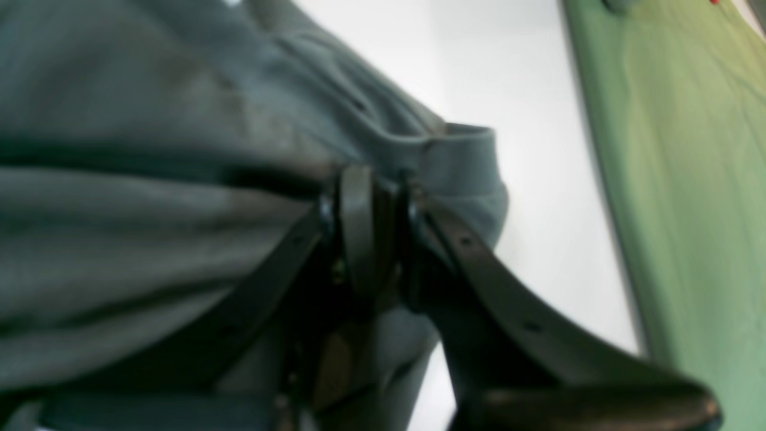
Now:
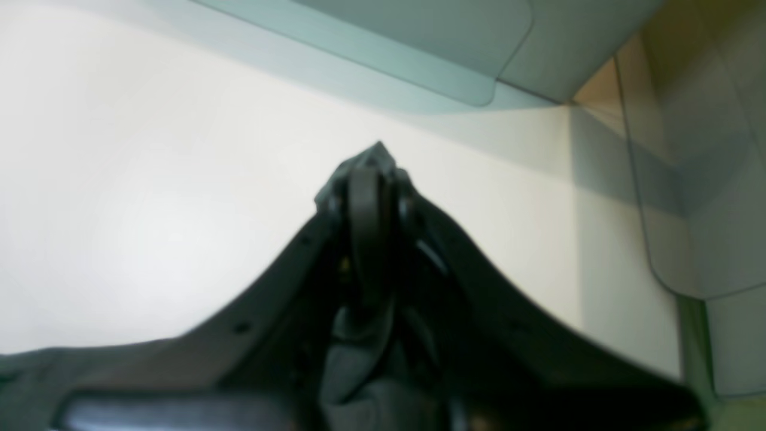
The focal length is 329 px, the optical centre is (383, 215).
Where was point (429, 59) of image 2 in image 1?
out of view
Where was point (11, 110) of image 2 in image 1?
out of view
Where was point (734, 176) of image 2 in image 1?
out of view
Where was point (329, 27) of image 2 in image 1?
out of view
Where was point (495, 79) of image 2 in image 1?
out of view
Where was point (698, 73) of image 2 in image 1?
out of view
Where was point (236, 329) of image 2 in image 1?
on the gripper
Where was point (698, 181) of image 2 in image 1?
out of view
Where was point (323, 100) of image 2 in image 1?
out of view
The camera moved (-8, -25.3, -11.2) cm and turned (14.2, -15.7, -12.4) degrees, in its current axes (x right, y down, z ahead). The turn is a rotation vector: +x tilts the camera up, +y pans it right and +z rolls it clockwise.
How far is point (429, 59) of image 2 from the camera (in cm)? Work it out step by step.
In image 1: out of view, so can't triangulate
Depth ~ 41.2 cm
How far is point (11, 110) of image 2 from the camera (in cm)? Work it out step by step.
In image 1: out of view, so can't triangulate
Depth ~ 28.3 cm
